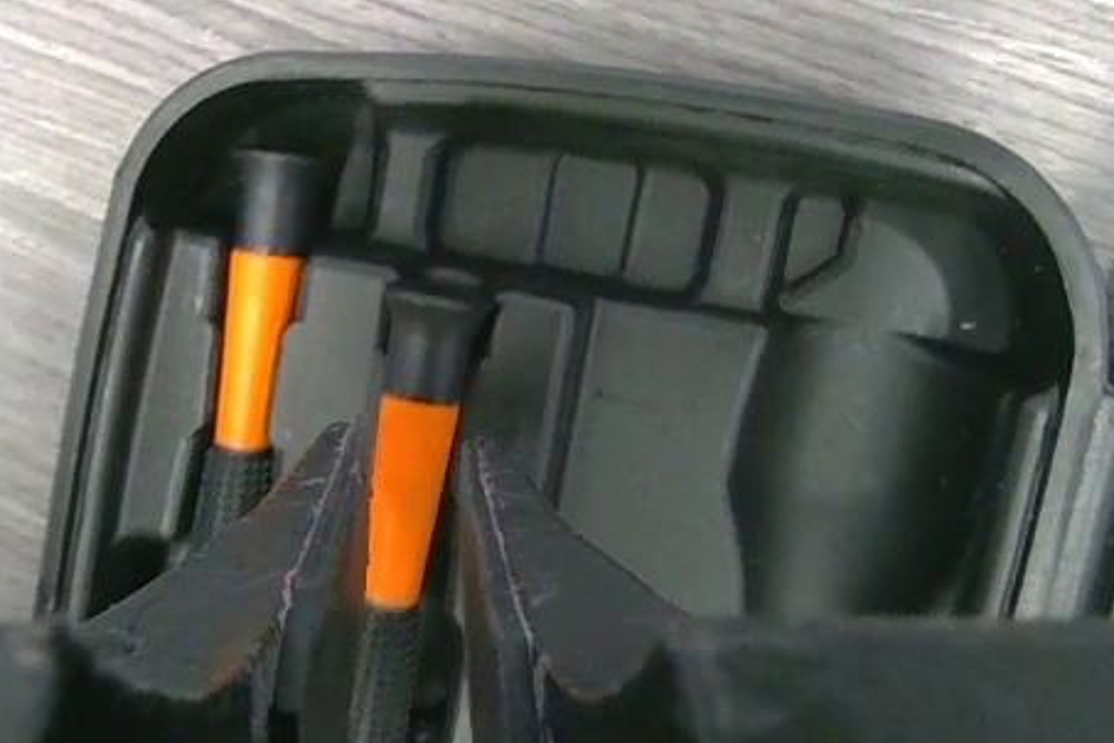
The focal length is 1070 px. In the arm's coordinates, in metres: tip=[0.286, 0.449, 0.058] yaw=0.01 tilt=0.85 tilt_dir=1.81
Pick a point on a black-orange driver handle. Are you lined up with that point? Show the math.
Black-orange driver handle: at (276, 175)
Where the gripper would land if lowered straight down: (419, 452)
Offset right in the picture ≈ -0.025 m
Offset up in the picture ≈ 0.040 m
Picture right, in the arm's axes = (cos(yaw), sin(yaw)) = (cos(0.01), sin(0.01)) = (1.000, 0.010)
Picture up, in the arm's axes = (-sin(yaw), cos(yaw)) = (-0.010, 1.000)
Move = offset right × picture right + offset up × picture up = -0.025 × (1.000, 0.010) + 0.040 × (-0.010, 1.000) = (-0.025, 0.040) m
Goal = tip + move = (0.286, 0.449) + (-0.025, 0.040) = (0.261, 0.489) m
Distance to move = √((-0.025)² + 0.040²) = 0.047 m
Lined up (within 0.02 m)? 0.047 ≥ 0.02, so no
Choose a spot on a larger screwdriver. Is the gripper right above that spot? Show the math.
Larger screwdriver: at (436, 321)
Where the gripper would land if lowered straight down: (419, 452)
Offset right in the picture ≈ 0.003 m
Offset up in the picture ≈ 0.019 m
Picture right, in the arm's axes = (cos(yaw), sin(yaw)) = (cos(0.01), sin(0.01)) = (1.000, 0.010)
Picture up, in the arm's axes = (-sin(yaw), cos(yaw)) = (-0.010, 1.000)
Move = offset right × picture right + offset up × picture up = 0.003 × (1.000, 0.010) + 0.019 × (-0.010, 1.000) = (0.003, 0.019) m
Goal = tip + move = (0.286, 0.449) + (0.003, 0.019) = (0.289, 0.468) m
Distance to move = √(0.003² + 0.019²) = 0.019 m
Lined up (within 0.02 m)? 0.019 < 0.02, so yes
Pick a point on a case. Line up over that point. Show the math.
Case: at (797, 394)
Where the gripper would land if lowered straight down: (419, 452)
Offset right in the picture ≈ 0.054 m
Offset up in the picture ≈ 0.007 m
Picture right, in the arm's axes = (cos(yaw), sin(yaw)) = (cos(0.01), sin(0.01)) = (1.000, 0.010)
Picture up, in the arm's axes = (-sin(yaw), cos(yaw)) = (-0.010, 1.000)
Move = offset right × picture right + offset up × picture up = 0.054 × (1.000, 0.010) + 0.007 × (-0.010, 1.000) = (0.054, 0.008) m
Goal = tip + move = (0.286, 0.449) + (0.054, 0.008) = (0.340, 0.457) m
Distance to move = √(0.054² + 0.008²) = 0.055 m
Lined up to begin with (within 0.02 m)? 0.055 ≥ 0.02, so no
